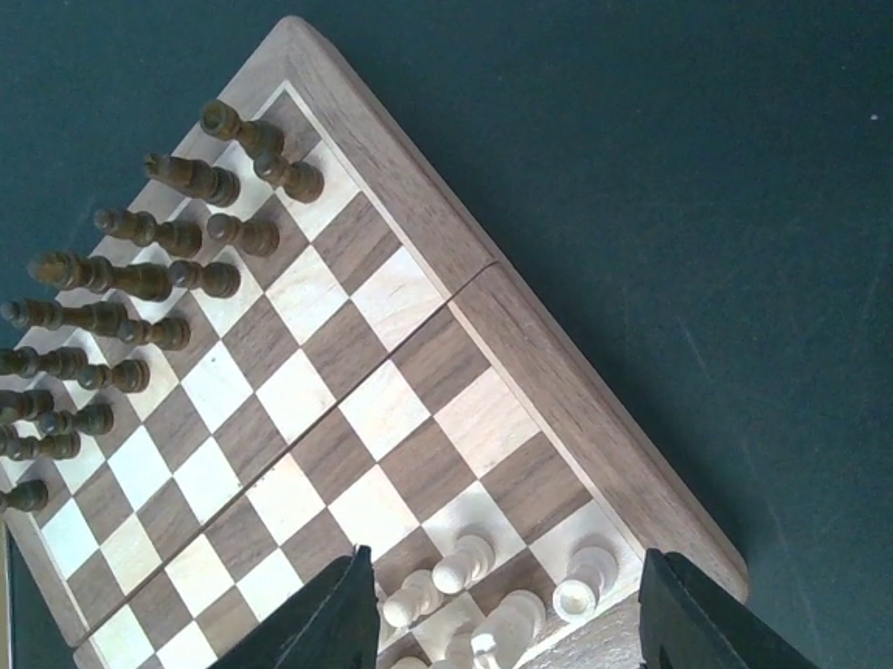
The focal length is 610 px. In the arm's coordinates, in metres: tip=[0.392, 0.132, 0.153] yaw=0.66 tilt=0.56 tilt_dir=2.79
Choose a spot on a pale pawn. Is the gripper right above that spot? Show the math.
Pale pawn: pixel (592, 575)
Spot straight below the gripper: (615, 475)
Gap right in the picture: about -0.005 m
Gap up in the picture: about -0.029 m
Picture right, in the arm's axes = (cos(yaw), sin(yaw)) = (cos(0.66), sin(0.66)) = (0.790, 0.613)
Picture up, in the arm's axes = (-sin(yaw), cos(yaw)) = (-0.613, 0.790)
Move = gap right * picture right + gap up * picture up = -0.005 * (0.790, 0.613) + (-0.029) * (-0.613, 0.790) = (0.014, -0.026) m
Target = tip + move = (0.392, 0.132) + (0.014, -0.026) = (0.406, 0.106) m
Length of the move = sqrt(0.014^2 + (-0.026)^2) = 0.030 m
Lined up (within 0.02 m)? 0.030 >= 0.02, so no
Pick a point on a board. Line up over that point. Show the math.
Board: pixel (384, 379)
Spot straight below the gripper: (615, 475)
Gap right in the picture: about -0.089 m
Gap up in the picture: about 0.034 m
Picture right, in the arm's axes = (cos(yaw), sin(yaw)) = (cos(0.66), sin(0.66)) = (0.790, 0.613)
Picture up, in the arm's axes = (-sin(yaw), cos(yaw)) = (-0.613, 0.790)
Move = gap right * picture right + gap up * picture up = -0.089 * (0.790, 0.613) + 0.034 * (-0.613, 0.790) = (-0.091, -0.028) m
Target = tip + move = (0.392, 0.132) + (-0.091, -0.028) = (0.301, 0.104) m
Length of the move = sqrt((-0.091)^2 + (-0.028)^2) = 0.095 m
Already lined up (within 0.02 m)? 0.095 >= 0.02, so no
